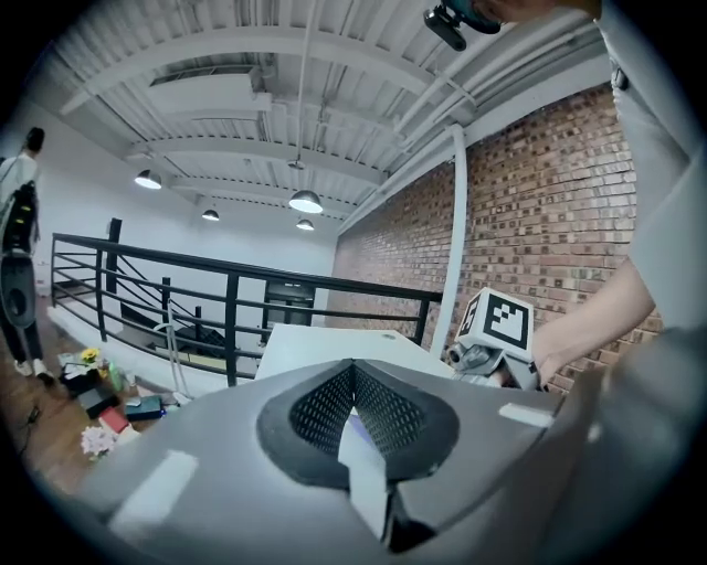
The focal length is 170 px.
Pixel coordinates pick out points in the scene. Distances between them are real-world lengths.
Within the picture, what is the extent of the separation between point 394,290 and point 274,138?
116.61 inches

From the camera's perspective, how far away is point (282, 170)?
10.074ft

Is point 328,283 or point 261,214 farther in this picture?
point 261,214

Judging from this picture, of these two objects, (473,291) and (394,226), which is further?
(394,226)

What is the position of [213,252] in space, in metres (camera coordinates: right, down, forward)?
(-4.351, -0.890, 4.273)

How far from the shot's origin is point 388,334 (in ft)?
2.518

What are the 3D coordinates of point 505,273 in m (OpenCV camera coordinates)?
(0.948, -0.047, 0.828)

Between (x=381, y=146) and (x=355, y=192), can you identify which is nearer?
(x=381, y=146)

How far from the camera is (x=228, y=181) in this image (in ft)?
11.101

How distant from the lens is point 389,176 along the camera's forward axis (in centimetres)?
270.0

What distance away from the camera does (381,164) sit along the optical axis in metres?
2.528

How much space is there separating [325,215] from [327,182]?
1.851m

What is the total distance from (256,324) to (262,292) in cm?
118.0

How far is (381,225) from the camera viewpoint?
8.879ft

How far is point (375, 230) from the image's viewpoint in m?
2.951

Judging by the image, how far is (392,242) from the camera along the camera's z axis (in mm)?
2273

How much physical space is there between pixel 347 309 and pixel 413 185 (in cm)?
278.1

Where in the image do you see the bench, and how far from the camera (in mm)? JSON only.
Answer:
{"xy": [322, 340], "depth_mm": 599}
